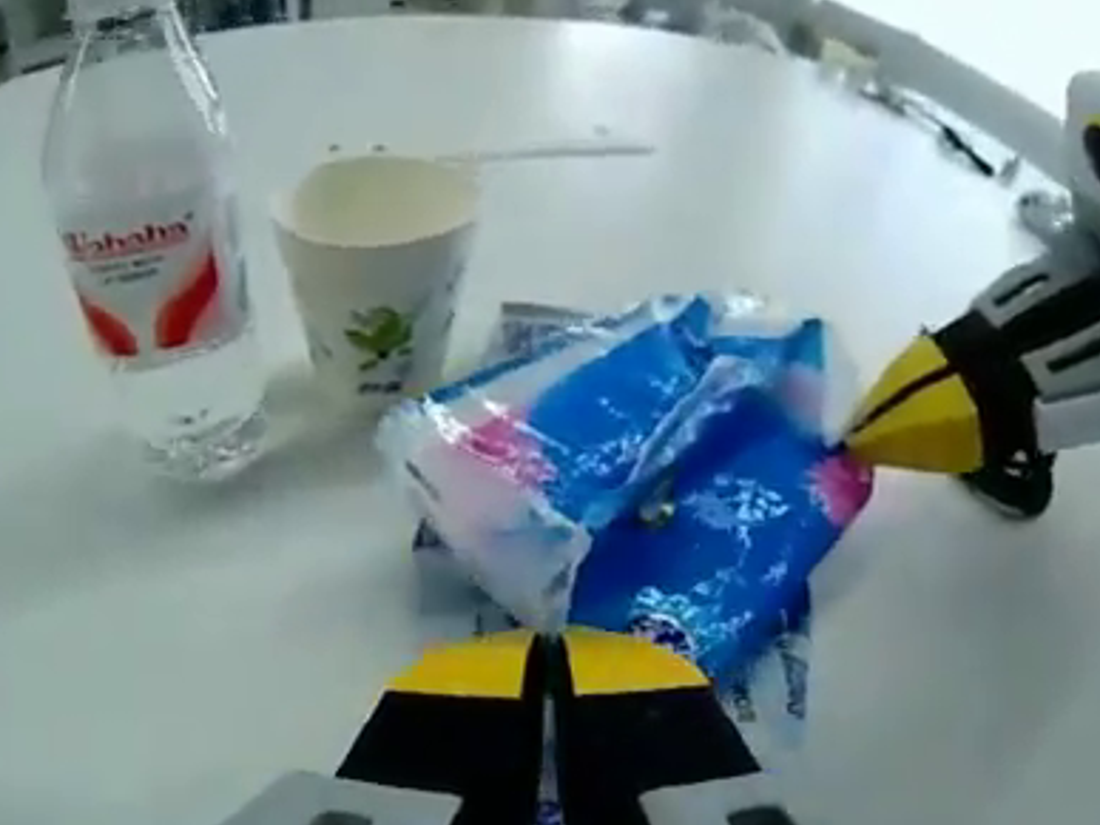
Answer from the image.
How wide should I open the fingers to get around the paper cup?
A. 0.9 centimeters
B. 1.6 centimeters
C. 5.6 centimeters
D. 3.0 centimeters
C. 5.6 centimeters
